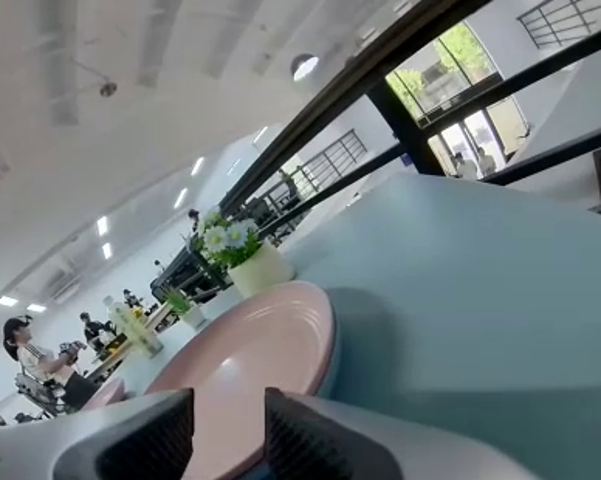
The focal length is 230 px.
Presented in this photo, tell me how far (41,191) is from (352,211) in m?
3.277

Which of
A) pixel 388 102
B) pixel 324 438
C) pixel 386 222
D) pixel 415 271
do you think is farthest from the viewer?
pixel 388 102

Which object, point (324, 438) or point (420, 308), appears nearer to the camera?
point (324, 438)

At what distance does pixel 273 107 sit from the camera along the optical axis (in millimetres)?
4910

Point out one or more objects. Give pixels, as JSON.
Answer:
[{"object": "plate", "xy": [247, 364]}]

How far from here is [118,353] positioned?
1.347 meters

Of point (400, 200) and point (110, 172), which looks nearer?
point (400, 200)

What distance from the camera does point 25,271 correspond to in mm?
1389

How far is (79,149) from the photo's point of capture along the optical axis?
2066 mm

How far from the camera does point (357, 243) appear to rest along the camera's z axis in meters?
0.357

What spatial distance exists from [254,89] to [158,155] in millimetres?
2856

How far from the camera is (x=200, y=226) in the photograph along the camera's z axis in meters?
0.366

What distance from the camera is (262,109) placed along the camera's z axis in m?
4.668

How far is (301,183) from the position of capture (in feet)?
17.470

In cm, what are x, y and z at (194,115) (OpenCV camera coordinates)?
(-164.5, -216.7, 346.6)

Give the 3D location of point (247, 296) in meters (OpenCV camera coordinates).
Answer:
(-0.088, 0.095, 0.376)

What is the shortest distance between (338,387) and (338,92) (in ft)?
2.062

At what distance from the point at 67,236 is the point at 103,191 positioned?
0.731 metres
